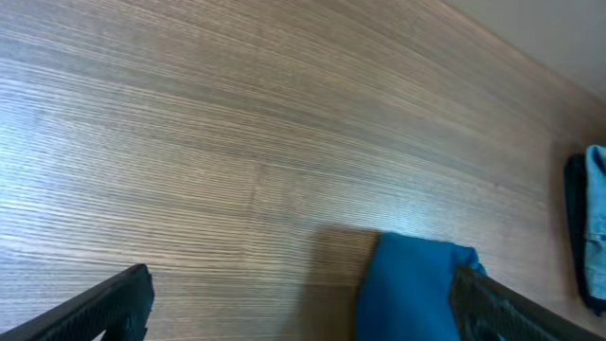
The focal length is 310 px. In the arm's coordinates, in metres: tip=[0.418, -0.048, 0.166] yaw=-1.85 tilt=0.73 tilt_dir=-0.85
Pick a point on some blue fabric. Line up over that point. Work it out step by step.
Blue fabric: pixel (402, 309)
Going straight down, the gripper lands at: (208, 237)
Gap right in the image ≈ 0.174 m
Gap up in the image ≈ -0.069 m
Image right, in the arm's axes = (cos(yaw), sin(yaw)) = (cos(-1.85), sin(-1.85)) = (-0.276, -0.961)
Image up, in the arm's axes = (-sin(yaw), cos(yaw)) = (0.961, -0.276)
Move = gap right × image right + gap up × image up = 0.174 × (-0.276, -0.961) + (-0.069) × (0.961, -0.276) = (-0.114, -0.148) m
New position = tip + move = (0.418, -0.048) + (-0.114, -0.148) = (0.304, -0.196) m
Distance to move = √((-0.114)² + (-0.148)²) = 0.187 m
Already lined up (within 0.02 m)? 0.187 ≥ 0.02, so no
